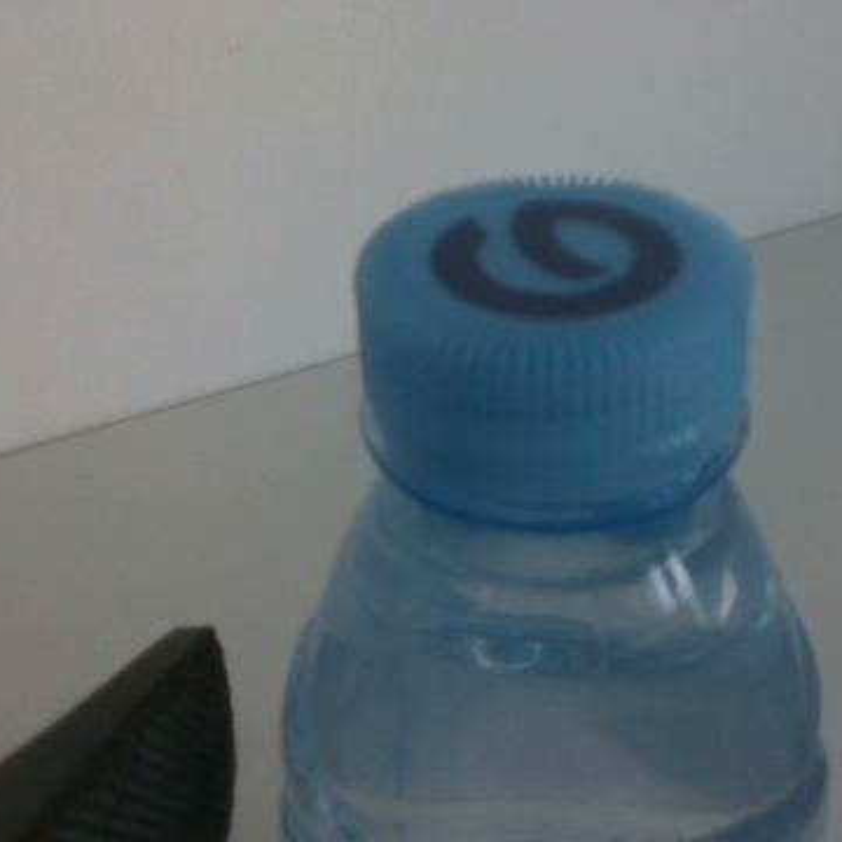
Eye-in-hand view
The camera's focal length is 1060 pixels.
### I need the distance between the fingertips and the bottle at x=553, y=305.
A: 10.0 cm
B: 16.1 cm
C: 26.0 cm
C

